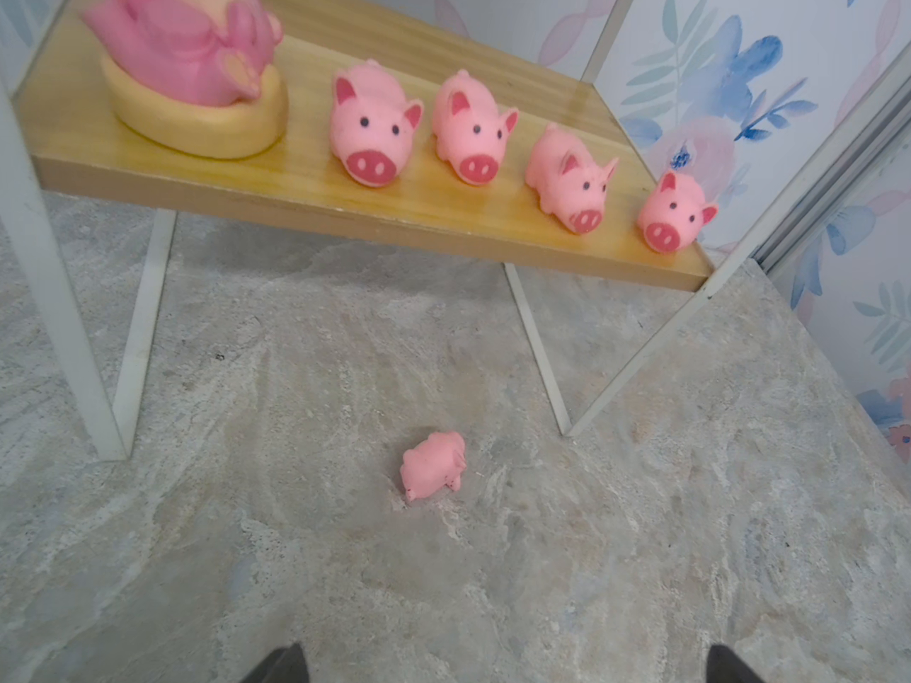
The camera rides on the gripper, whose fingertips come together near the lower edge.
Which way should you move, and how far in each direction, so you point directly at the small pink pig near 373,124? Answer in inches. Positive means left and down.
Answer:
(1.8, -3.6)
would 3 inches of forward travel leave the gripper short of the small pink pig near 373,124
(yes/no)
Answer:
yes
